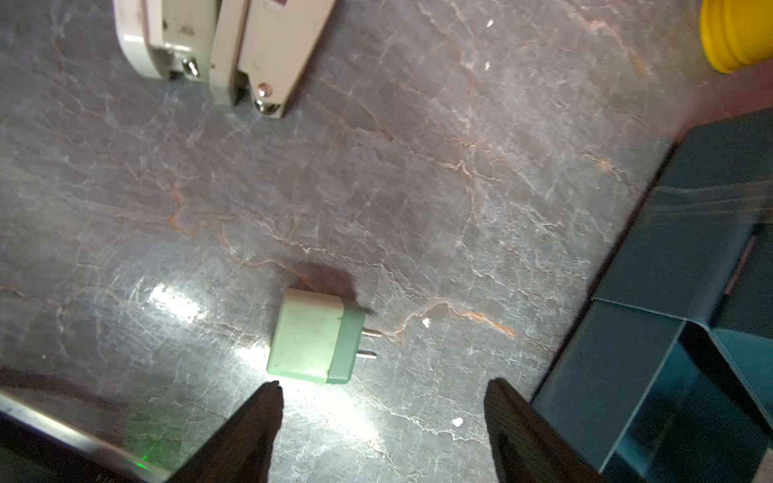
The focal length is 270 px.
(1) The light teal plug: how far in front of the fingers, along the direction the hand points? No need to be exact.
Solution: 4 cm.
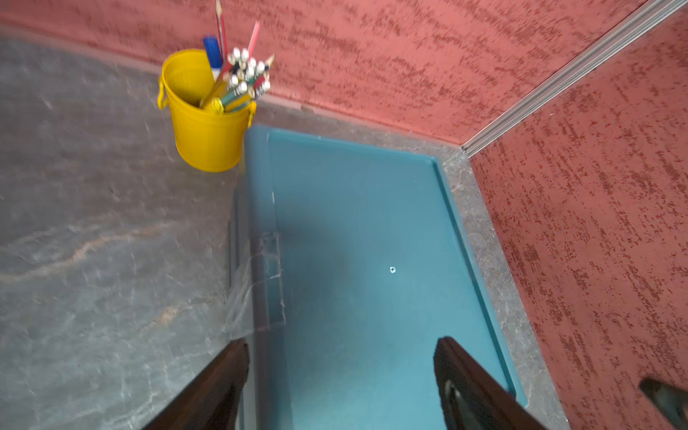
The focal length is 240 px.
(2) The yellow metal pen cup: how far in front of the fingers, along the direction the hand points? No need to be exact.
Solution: 25 cm.
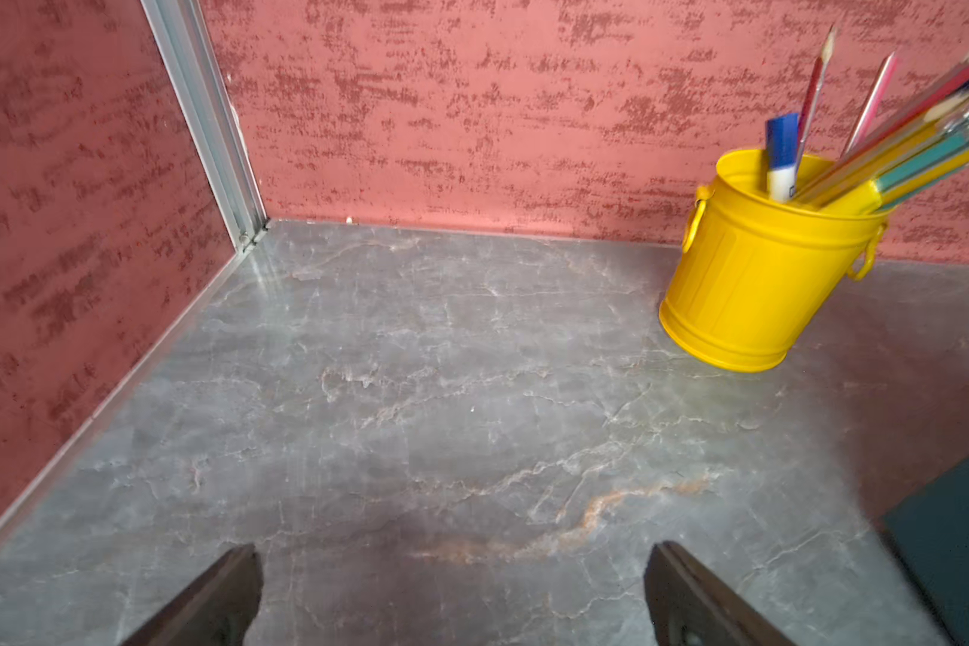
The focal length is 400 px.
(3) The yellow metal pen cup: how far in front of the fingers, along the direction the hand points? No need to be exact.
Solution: 17 cm.
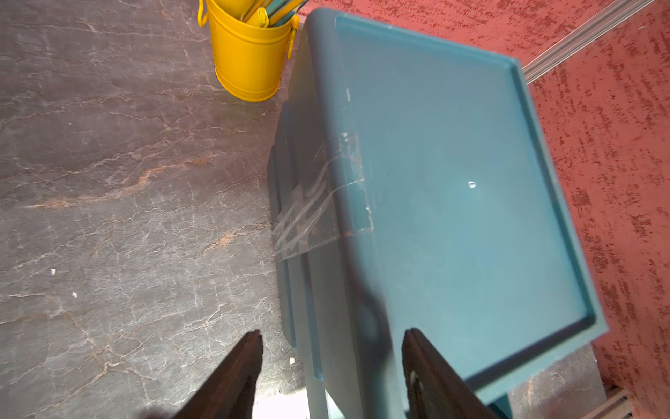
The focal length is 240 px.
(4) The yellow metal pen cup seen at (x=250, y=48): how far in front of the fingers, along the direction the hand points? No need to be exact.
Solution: 25 cm.
